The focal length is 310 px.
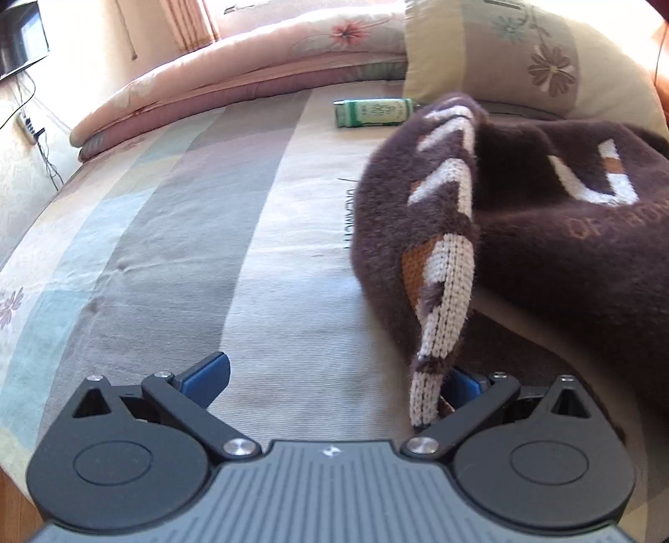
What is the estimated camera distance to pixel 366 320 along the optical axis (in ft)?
0.769

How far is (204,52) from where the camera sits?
611mm

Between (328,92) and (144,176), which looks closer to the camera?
(144,176)

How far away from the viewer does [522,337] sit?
191 mm

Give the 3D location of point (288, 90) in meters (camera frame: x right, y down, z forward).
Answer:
(-0.110, -0.495, 0.687)

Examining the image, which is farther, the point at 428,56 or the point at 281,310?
the point at 428,56

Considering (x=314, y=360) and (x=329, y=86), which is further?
(x=329, y=86)

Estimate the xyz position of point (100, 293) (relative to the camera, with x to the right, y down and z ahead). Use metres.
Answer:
(-0.291, 0.015, 0.313)

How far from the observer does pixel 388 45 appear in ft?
1.822

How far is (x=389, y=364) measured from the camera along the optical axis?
0.685 ft

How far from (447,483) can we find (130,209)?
555mm

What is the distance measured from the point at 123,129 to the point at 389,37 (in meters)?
0.847

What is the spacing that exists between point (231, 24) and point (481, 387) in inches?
104.36

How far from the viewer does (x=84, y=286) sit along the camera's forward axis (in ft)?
1.087

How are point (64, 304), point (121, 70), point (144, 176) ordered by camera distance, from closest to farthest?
point (64, 304) < point (144, 176) < point (121, 70)

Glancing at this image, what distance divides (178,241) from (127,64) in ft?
7.566

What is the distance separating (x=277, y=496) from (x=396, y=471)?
0.92 inches

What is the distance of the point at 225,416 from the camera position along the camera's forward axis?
200 millimetres

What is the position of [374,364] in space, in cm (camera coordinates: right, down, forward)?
(3.0, 5.7, 21.0)

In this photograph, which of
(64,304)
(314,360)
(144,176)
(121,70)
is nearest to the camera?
(314,360)

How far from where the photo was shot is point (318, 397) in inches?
7.93

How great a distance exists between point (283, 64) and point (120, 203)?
50.5 cm

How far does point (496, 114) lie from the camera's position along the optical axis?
0.453 meters
